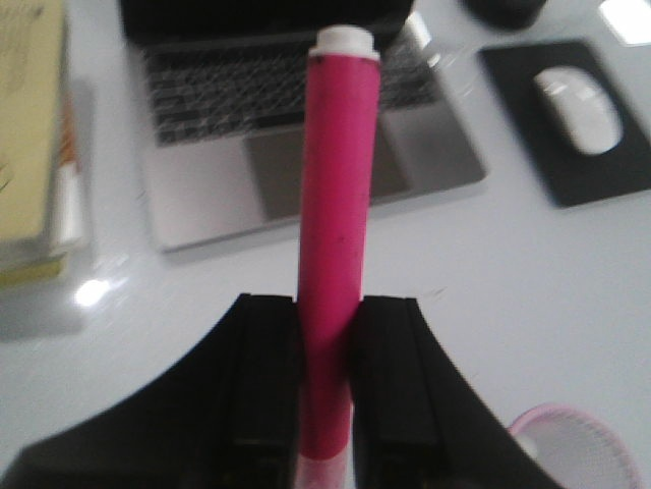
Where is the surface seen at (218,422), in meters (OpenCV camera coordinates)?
(-0.016, 0.029, 0.074)

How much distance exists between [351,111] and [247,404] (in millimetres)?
54

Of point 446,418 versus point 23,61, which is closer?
point 446,418

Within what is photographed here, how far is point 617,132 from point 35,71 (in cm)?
56.4

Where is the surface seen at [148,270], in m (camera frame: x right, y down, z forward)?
(-0.133, 0.036, 0.374)

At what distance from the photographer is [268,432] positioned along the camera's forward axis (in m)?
0.074

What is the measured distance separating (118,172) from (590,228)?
43.0 centimetres

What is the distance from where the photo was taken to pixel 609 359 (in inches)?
16.29

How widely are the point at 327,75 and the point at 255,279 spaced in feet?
1.011

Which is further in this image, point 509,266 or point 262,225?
point 509,266

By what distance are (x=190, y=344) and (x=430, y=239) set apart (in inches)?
8.55

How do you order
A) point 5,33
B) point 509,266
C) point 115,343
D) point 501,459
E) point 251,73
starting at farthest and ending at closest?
1. point 251,73
2. point 509,266
3. point 5,33
4. point 115,343
5. point 501,459

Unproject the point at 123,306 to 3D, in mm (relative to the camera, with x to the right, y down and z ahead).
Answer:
(-145, 60, 358)

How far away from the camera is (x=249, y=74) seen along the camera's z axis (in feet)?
1.559

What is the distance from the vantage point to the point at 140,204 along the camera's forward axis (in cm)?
39.8

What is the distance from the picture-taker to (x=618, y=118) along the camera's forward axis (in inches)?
22.37

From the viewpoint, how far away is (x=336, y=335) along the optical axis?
10.8 centimetres

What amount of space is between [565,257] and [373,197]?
18.5cm

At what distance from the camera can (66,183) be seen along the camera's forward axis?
358mm

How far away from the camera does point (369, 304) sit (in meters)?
0.110

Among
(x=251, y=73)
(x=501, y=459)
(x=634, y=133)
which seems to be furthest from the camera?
(x=634, y=133)

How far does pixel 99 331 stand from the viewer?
0.347m

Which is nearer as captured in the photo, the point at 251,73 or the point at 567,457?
the point at 567,457
